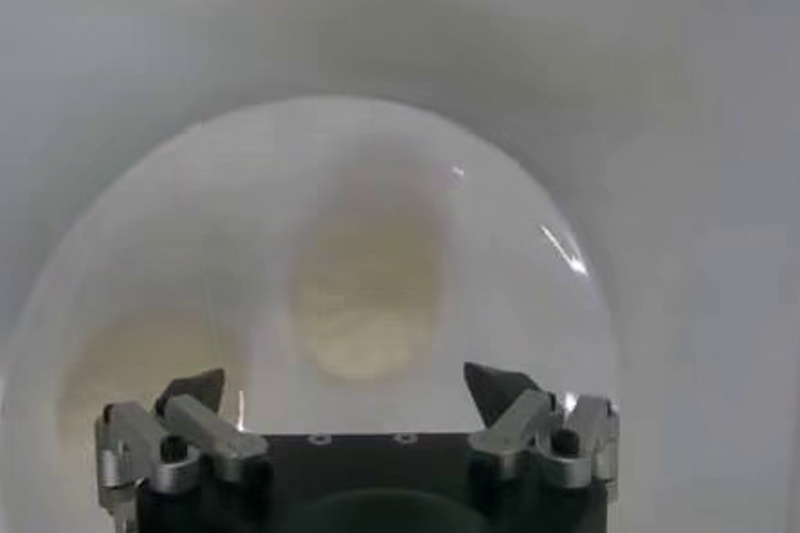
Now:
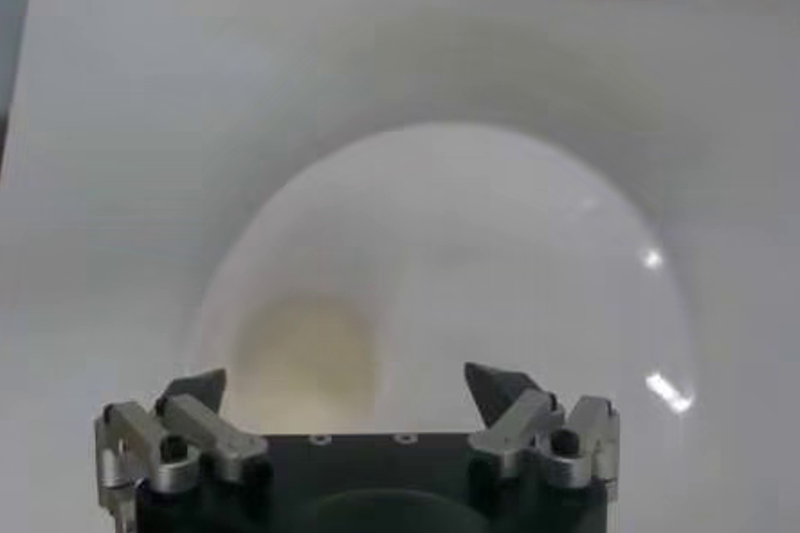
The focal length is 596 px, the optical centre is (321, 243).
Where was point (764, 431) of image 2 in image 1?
[696, 418]
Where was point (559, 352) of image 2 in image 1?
[464, 350]
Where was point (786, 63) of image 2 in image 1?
[698, 12]
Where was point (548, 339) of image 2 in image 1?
[451, 336]
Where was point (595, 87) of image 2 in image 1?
[489, 45]
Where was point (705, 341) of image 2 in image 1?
[628, 325]
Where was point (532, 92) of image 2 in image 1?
[416, 53]
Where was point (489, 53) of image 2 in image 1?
[363, 9]
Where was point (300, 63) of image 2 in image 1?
[132, 28]
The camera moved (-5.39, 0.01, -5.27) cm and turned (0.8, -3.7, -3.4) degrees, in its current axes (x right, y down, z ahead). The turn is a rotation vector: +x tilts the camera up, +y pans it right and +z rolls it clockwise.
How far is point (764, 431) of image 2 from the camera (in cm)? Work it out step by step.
Match in image 1: (696, 418)
Lens distortion: small
With the camera's turn undone = (696, 418) rotated by (-0.8, 3.7, 3.4) degrees = (742, 459)
Disparity in y = 459 - 431 = 28 px
Pixels from centre = 459 - 243 = 216 px
Depth = (focal length · move down - pixels from centre · move ahead) / disparity = (596 · 0.01 - 216 · (-5.27)) / 28 = (5.96 - (-1138.32)) / 28 = 1144.28 / 28 = 40.9 cm
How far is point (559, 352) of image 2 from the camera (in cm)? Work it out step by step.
Match in image 1: (464, 350)
Lens distortion: small
With the camera's turn undone = (464, 350) rotated by (-0.8, 3.7, 3.4) degrees = (499, 370)
Disparity in x = 499 - 559 = -60 px
Pixels from centre = 499 - 321 = 178 px
Depth = (focal length · move right - pixels from centre · move ahead) / disparity = (596 · (-5.39) - 178 · (-5.27)) / (-60) = (-3212.44 - (-938.06)) / (-60) = -2274.38 / (-60) = 37.9 cm
